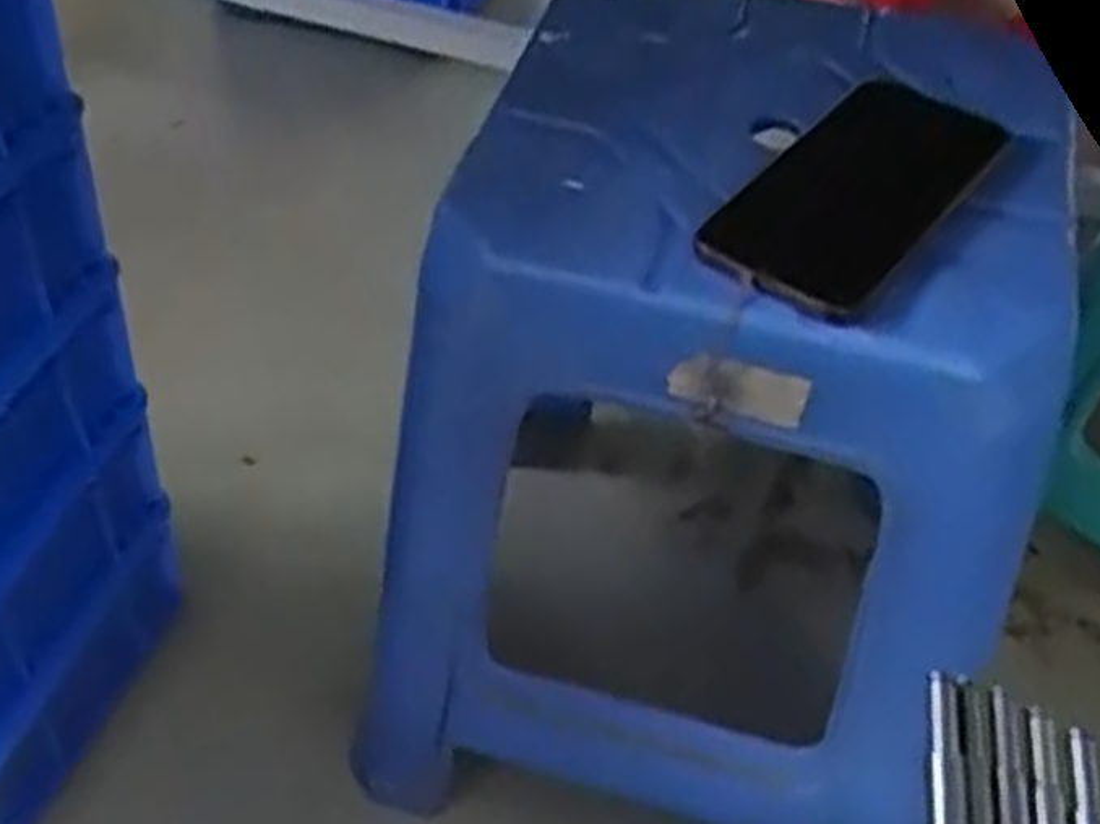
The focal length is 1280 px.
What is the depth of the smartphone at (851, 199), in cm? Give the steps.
Opposite edges: (936, 99), (761, 289)
Physical size across the view ≈ 11.0 cm
Apparent size = sqrt((936 - 761)^2 + (289 - 99)^2) = 258 px
Depth = focal length * physical size / apparent size = 1280 * 11.0 / 258 = 54.6 cm
